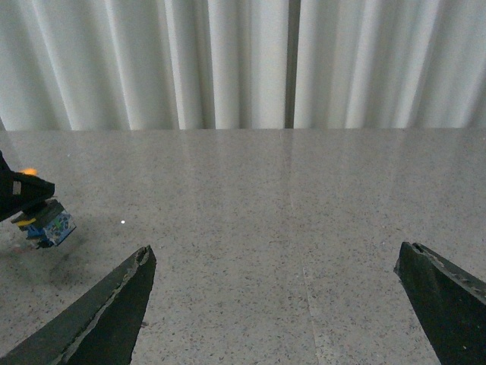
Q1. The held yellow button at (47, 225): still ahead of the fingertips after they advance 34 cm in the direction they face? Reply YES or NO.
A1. NO

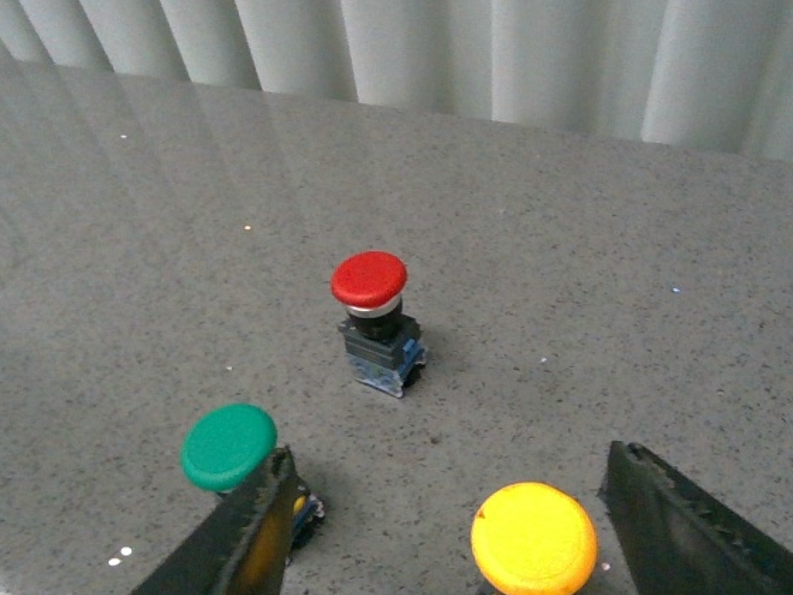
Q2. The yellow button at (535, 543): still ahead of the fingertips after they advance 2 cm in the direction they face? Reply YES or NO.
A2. YES

